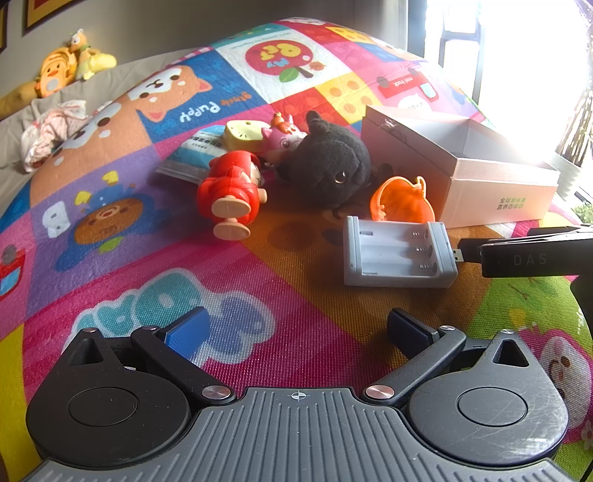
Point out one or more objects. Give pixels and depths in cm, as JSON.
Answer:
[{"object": "grey battery charger", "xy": [398, 252], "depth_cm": 18.3}, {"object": "black plush", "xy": [330, 167], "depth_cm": 20.9}, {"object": "blue packet", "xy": [196, 154], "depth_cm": 26.8}, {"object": "orange pumpkin-shaped shell", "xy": [402, 202], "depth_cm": 20.1}]

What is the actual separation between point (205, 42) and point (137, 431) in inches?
53.79

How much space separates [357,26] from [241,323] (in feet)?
2.95

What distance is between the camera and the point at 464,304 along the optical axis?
160mm

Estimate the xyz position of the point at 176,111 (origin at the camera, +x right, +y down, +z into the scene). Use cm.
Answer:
(-17.8, -19.8, 35.3)

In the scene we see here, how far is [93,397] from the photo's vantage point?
48mm

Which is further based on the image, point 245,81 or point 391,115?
point 245,81

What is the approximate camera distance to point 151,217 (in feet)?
0.78

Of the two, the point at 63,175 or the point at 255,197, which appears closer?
the point at 255,197

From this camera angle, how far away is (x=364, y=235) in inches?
7.35

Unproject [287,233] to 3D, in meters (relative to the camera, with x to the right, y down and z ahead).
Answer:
(-0.007, -0.009, 0.220)

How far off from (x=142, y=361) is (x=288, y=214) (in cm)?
17.8

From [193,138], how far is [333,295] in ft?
0.76

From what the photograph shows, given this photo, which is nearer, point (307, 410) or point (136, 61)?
point (307, 410)

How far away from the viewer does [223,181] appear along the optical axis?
0.19 m

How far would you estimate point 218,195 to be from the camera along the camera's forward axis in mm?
187

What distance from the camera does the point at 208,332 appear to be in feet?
0.46

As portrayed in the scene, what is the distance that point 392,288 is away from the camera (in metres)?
0.17
